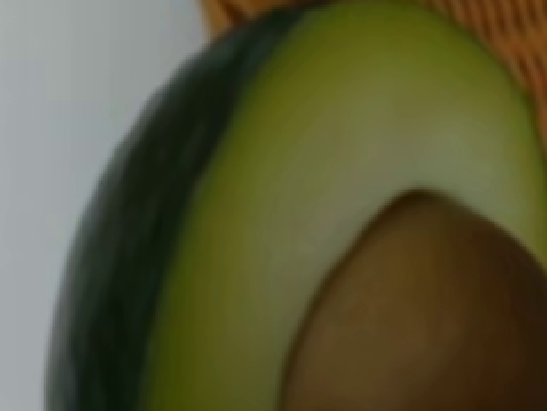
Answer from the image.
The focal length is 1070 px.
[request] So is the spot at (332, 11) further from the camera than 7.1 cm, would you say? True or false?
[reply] true
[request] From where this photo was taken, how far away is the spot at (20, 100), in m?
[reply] 0.274 m
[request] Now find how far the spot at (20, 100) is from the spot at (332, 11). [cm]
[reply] 19.6 cm
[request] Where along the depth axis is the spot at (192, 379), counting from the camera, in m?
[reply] 0.079 m
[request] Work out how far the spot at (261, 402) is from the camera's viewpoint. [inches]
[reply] 3.2 in
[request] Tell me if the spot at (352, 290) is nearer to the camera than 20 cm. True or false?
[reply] true
